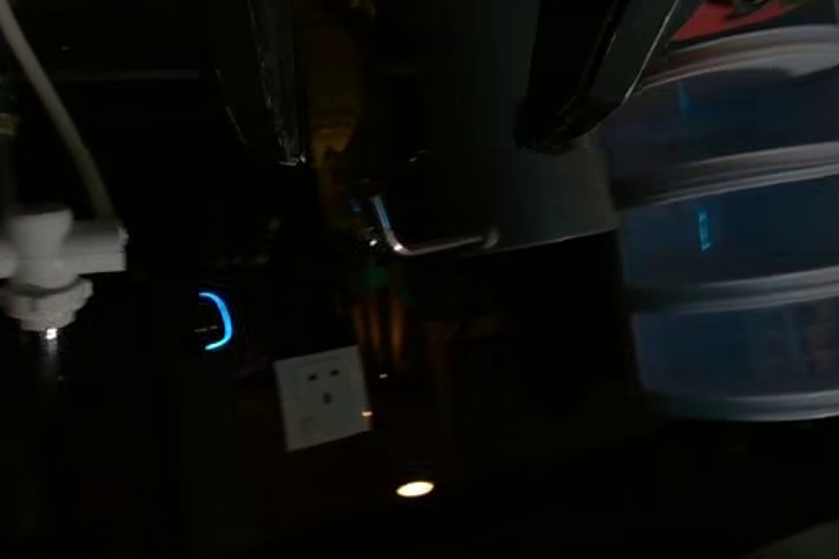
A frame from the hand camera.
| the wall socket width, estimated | 7.9 cm. |
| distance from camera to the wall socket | 58.6 cm. |
